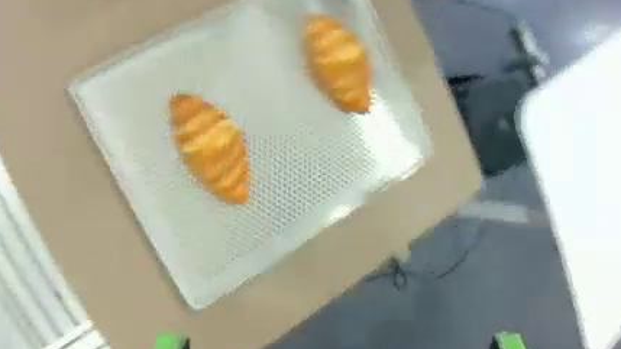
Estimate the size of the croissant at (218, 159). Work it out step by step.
Physical span ≈ 13.9 cm
Edge pixels: (186, 94), (239, 202)
Apparent span = √((239 - 186)² + (202 - 94)²) = 120 px
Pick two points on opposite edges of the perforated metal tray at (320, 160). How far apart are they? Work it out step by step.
Physical span ≈ 30.8 cm
Edge pixels: (203, 17), (320, 230)
Apparent span = √((320 - 203)² + (230 - 17)²) = 243 px
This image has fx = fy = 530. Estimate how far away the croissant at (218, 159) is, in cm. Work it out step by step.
Distance from the camera = focal length × physical span / apparent span = 530 × 13.9 / 120 = 61.4 cm
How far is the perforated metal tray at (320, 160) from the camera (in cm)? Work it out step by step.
Distance from the camera = focal length × physical span / apparent span = 530 × 30.8 / 243 = 67.2 cm
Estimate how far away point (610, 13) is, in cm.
241.8
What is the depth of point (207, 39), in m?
0.605
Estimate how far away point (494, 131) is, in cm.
145.0
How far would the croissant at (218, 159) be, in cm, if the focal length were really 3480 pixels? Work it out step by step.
Distance from the camera = focal length × physical span / apparent span = 3480 × 13.9 / 120 = 403.1 cm
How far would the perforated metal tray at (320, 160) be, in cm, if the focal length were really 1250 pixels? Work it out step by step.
Distance from the camera = focal length × physical span / apparent span = 1250 × 30.8 / 243 = 158.4 cm
